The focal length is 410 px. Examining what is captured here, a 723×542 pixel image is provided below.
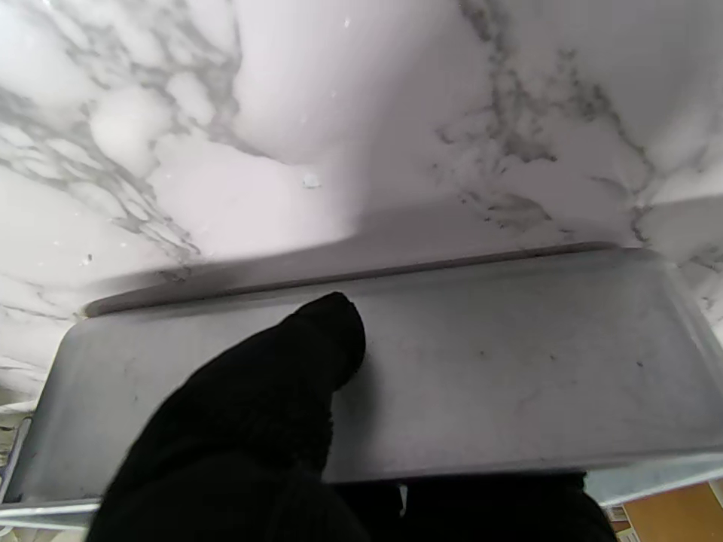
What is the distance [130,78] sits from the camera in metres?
0.08

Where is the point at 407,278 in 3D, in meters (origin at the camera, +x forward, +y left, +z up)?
(0.132, -0.015, -0.002)

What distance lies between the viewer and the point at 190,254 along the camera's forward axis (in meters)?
0.13

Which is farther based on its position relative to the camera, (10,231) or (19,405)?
(19,405)

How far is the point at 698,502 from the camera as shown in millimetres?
651

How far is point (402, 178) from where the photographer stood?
108 mm

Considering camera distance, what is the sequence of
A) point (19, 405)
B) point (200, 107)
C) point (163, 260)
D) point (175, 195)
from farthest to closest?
point (19, 405) → point (163, 260) → point (175, 195) → point (200, 107)

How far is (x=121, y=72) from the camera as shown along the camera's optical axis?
8.1cm

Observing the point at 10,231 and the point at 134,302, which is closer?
the point at 10,231

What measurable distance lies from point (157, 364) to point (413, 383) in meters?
0.08

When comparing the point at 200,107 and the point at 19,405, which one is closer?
the point at 200,107

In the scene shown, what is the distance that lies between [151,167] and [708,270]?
195 mm

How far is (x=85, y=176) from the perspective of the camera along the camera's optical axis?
3.97 inches

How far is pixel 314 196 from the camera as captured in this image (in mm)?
111

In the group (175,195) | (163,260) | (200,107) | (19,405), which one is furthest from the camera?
(19,405)

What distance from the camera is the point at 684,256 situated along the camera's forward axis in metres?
0.15

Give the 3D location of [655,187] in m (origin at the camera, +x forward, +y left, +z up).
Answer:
(0.117, -0.083, 0.023)

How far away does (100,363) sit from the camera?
136mm

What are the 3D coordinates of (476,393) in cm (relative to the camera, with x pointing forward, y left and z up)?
(10.7, -3.0, -3.2)

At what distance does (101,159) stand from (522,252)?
0.399 ft

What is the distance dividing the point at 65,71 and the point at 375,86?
0.196ft

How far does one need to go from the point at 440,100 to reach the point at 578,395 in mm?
79

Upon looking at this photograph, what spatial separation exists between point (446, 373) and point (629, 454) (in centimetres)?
4.6
